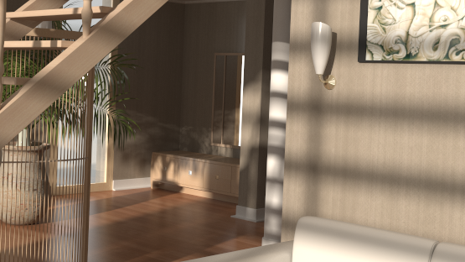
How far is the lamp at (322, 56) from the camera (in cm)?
396.9
